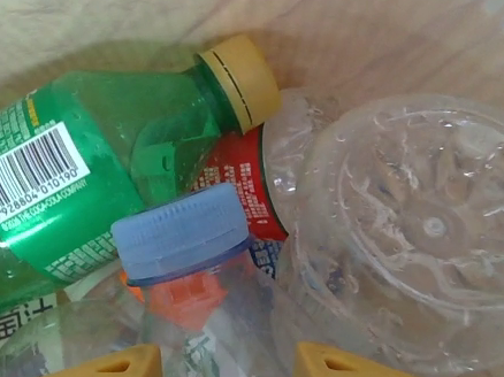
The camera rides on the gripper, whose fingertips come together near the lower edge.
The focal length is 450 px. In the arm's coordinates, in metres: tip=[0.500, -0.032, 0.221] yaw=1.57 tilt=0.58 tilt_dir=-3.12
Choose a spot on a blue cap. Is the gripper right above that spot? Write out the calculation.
Blue cap: pixel (177, 237)
Going straight down, the gripper lands at: (229, 349)
Offset right in the picture ≈ -0.011 m
Offset up in the picture ≈ 0.026 m
Picture right, in the arm's axes = (cos(yaw), sin(yaw)) = (cos(1.57), sin(1.57)) = (0.001, 1.000)
Picture up, in the arm's axes = (-sin(yaw), cos(yaw)) = (-1.000, 0.001)
Move = offset right * picture right + offset up * picture up = -0.011 * (0.001, 1.000) + 0.026 * (-1.000, 0.001) = (-0.026, -0.011) m
Target = tip + move = (0.500, -0.032) + (-0.026, -0.011) = (0.474, -0.043) m
Length of the move = sqrt((-0.026)^2 + (-0.011)^2) = 0.028 m
Lined up (within 0.02 m)? 0.028 >= 0.02, so no
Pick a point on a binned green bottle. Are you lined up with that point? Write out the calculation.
Binned green bottle: pixel (4, 220)
Going straight down, the gripper lands at: (229, 349)
Offset right in the picture ≈ -0.063 m
Offset up in the picture ≈ 0.032 m
Picture right, in the arm's axes = (cos(yaw), sin(yaw)) = (cos(1.57), sin(1.57)) = (0.001, 1.000)
Picture up, in the arm's axes = (-sin(yaw), cos(yaw)) = (-1.000, 0.001)
Move = offset right * picture right + offset up * picture up = -0.063 * (0.001, 1.000) + 0.032 * (-1.000, 0.001) = (-0.032, -0.063) m
Target = tip + move = (0.500, -0.032) + (-0.032, -0.063) = (0.468, -0.095) m
Length of the move = sqrt((-0.032)^2 + (-0.063)^2) = 0.071 m
Lined up (within 0.02 m)? 0.071 >= 0.02, so no
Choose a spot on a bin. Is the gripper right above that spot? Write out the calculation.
Bin: pixel (361, 14)
Going straight down, the gripper lands at: (229, 349)
Offset right in the picture ≈ 0.036 m
Offset up in the picture ≈ 0.088 m
Picture right, in the arm's axes = (cos(yaw), sin(yaw)) = (cos(1.57), sin(1.57)) = (0.001, 1.000)
Picture up, in the arm's axes = (-sin(yaw), cos(yaw)) = (-1.000, 0.001)
Move = offset right * picture right + offset up * picture up = 0.036 * (0.001, 1.000) + 0.088 * (-1.000, 0.001) = (-0.088, 0.036) m
Target = tip + move = (0.500, -0.032) + (-0.088, 0.036) = (0.412, 0.004) m
Length of the move = sqrt((-0.088)^2 + 0.036^2) = 0.095 m
Lined up (within 0.02 m)? 0.095 >= 0.02, so no
